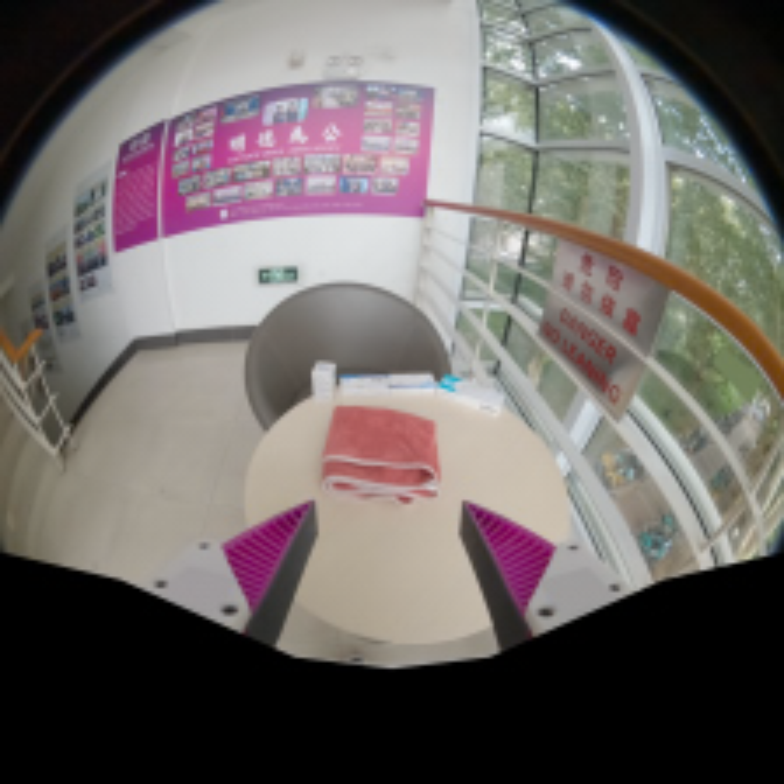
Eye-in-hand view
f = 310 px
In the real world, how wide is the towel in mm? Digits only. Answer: 179
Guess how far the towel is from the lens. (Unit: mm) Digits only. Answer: 498
